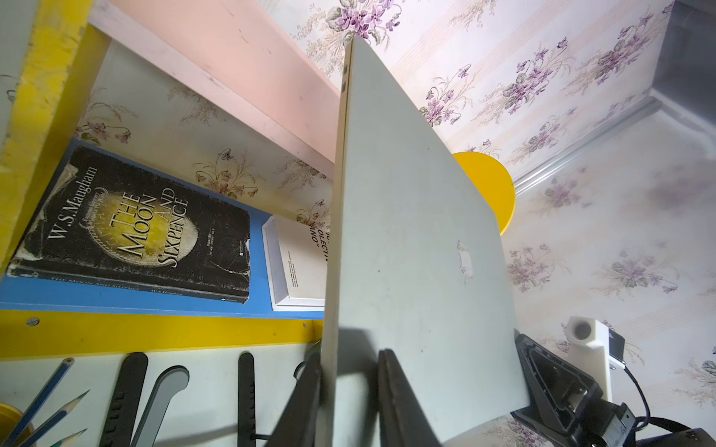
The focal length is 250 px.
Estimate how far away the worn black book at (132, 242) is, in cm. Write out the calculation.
Actual size ~ 15.2 cm
Edges: (127, 288), (141, 167)
Size in pixels = sqrt((141 - 127)**2 + (288 - 167)**2) = 122 px
Distance from the camera = focal length * actual size / size in pixels = 250 * 15.2 / 122 = 31.1 cm
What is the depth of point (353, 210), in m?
0.10
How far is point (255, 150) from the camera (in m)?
0.46
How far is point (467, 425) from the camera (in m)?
0.15
